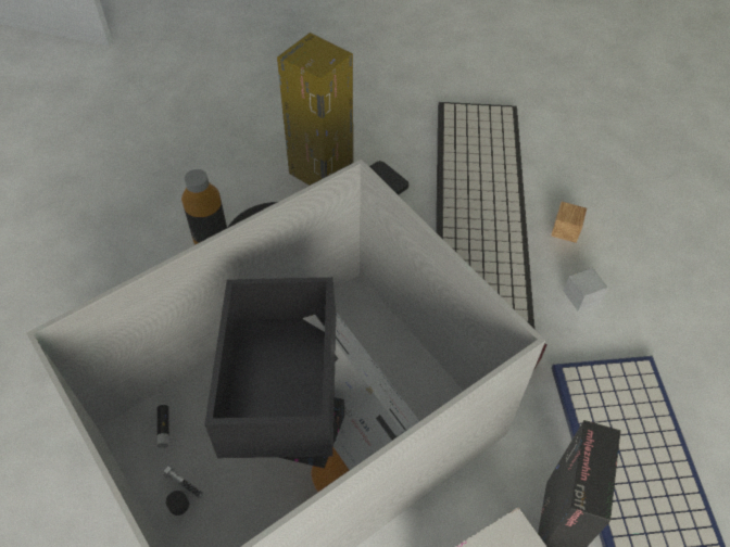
- Range to the bottle at (x=202, y=206)?
(A) 97 cm
(B) 45 cm
- (A)
- Say how far the keyboard at (x=485, y=196) is from the bottle at (x=202, y=206).
(A) 67 cm
(B) 25 cm
(C) 16 cm
(D) 41 cm
- (D)
- Tell me how far into the scene the keyboard at (x=485, y=196) sits, measured from the camera.
(A) 170 cm
(B) 108 cm
(C) 266 cm
(D) 416 cm
- (B)
- The surface at (x=175, y=508) is how far from the camera?
(A) 172 cm
(B) 80 cm
- (B)
- Looking from the camera, how much further away is the cube at (x=568, y=221) than the bolt at (x=181, y=481)?
(A) 11 cm
(B) 20 cm
- (B)
- What is the distance between the bolt at (x=181, y=481) and the surface at (x=359, y=304), measured point to point?
(A) 32 cm
(B) 11 cm
(C) 19 cm
- (A)
